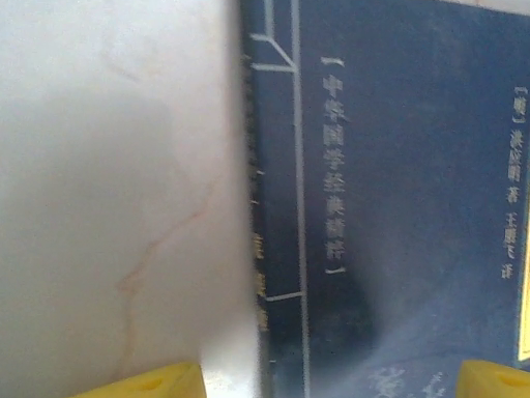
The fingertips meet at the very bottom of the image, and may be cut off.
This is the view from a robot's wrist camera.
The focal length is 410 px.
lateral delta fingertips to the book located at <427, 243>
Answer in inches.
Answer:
1.0 inches right, approximately.
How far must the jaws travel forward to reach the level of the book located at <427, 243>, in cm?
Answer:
2.9 centimetres forward.
